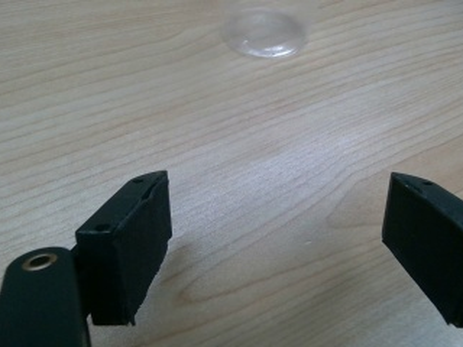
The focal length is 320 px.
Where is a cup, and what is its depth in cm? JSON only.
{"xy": [265, 25], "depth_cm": 18.1}
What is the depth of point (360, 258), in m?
0.115
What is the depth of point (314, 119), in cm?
14.8
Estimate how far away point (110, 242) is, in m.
0.064
